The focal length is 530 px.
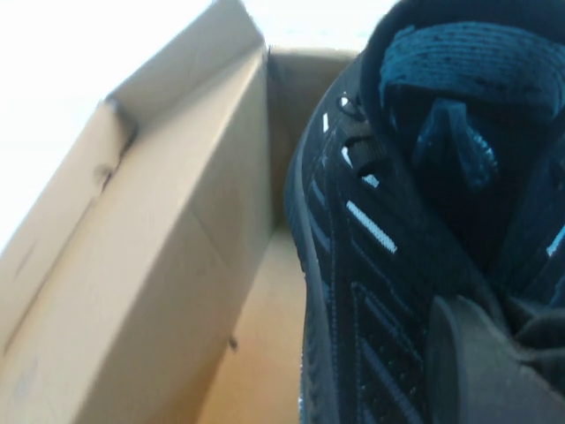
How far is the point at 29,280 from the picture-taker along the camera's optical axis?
43.9 centimetres

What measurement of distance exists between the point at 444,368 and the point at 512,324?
15 mm

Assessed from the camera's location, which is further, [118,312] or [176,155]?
[176,155]

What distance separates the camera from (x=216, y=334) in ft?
1.20

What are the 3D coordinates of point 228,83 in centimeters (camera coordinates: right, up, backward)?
(-3.6, 10.0, -38.0)

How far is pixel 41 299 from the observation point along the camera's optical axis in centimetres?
42.4

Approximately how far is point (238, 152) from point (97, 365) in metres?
0.16

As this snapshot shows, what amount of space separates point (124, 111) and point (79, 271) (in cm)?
19.6

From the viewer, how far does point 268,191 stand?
410 millimetres

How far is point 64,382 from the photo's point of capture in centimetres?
27.5

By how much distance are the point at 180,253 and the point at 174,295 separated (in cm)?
2.4

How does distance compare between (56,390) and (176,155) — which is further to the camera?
(176,155)

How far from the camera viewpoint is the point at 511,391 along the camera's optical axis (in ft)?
0.25

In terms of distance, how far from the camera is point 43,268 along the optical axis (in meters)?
0.45

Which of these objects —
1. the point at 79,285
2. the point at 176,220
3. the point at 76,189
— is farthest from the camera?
the point at 76,189

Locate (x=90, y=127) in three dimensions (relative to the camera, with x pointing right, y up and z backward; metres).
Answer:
(-0.172, 0.088, -0.492)

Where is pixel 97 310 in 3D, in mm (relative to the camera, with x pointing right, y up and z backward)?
(-101, -48, -300)

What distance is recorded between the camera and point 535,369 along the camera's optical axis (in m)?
0.09

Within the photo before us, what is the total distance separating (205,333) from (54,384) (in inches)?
3.85

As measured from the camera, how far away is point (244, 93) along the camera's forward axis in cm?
35.4

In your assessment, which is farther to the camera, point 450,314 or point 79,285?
point 79,285

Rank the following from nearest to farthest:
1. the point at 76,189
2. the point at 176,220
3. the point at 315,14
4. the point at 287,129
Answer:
the point at 176,220
the point at 287,129
the point at 76,189
the point at 315,14

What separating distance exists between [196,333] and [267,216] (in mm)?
114
